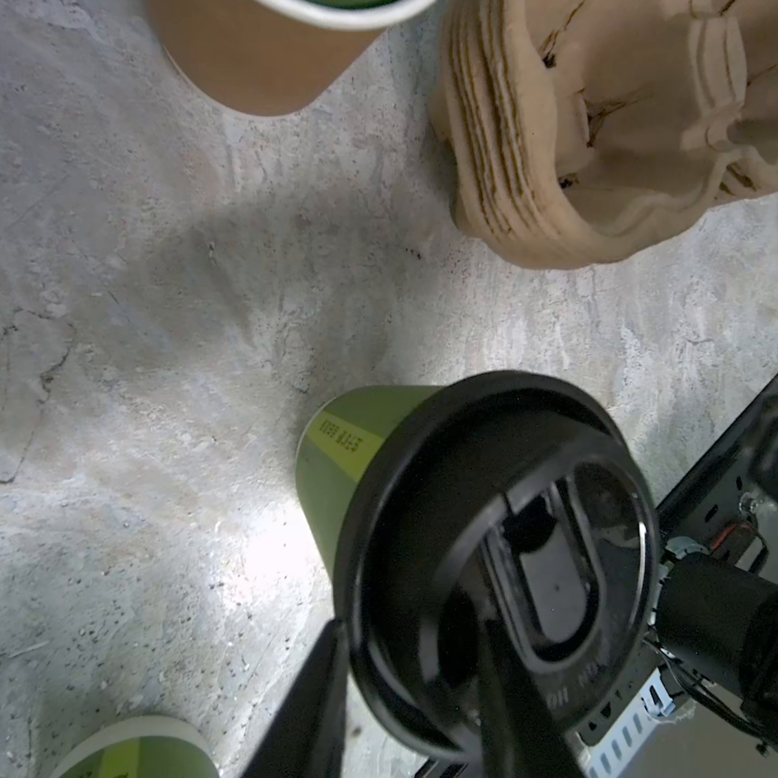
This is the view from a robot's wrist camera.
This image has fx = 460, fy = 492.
Along the gripper's pointing direction, how far is the fingertip plane from the cup near column 261, row 47? (Unit: centimeters) Round it. Leave out the unit. Answer: 8
left or right for the cup near column 261, row 47 Answer: left
